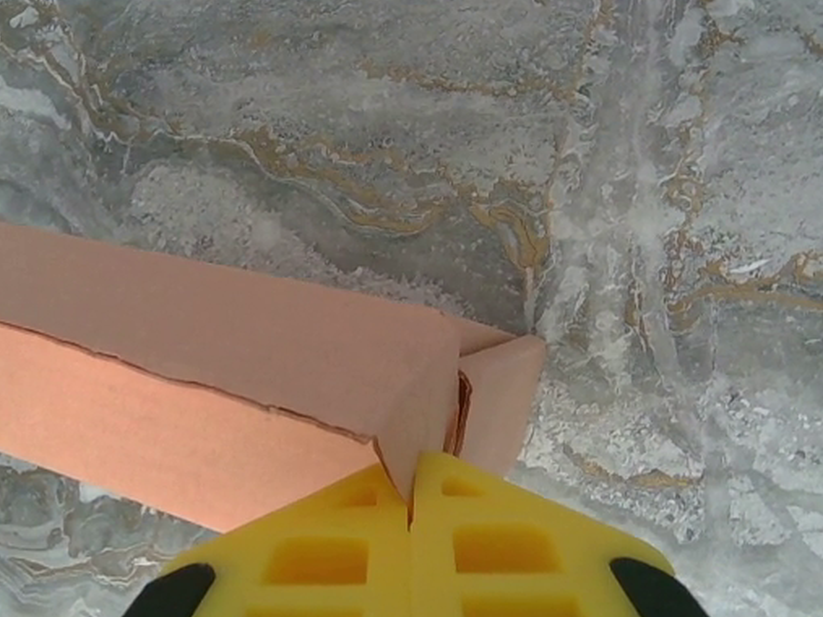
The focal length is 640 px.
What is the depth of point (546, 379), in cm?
20.1
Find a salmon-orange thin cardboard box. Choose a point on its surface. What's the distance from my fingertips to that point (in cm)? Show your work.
Where the fingertips would meet: pixel (410, 492), depth ≈ 9.3 cm
Salmon-orange thin cardboard box: pixel (211, 393), depth ≈ 10.2 cm
Ahead = object depth - fingertip depth = 10.2 - 9.3 = 0.9 cm
Right of the fingertips ≈ -3.2 cm
Down from the fingertips ≈ -1.3 cm
Straight-line distance = √(ahead² + right² + down²) = √(0.9² + (-3.2)² + (-1.3)²) = 3.6 cm
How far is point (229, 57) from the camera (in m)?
0.244
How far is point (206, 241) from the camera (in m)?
0.245
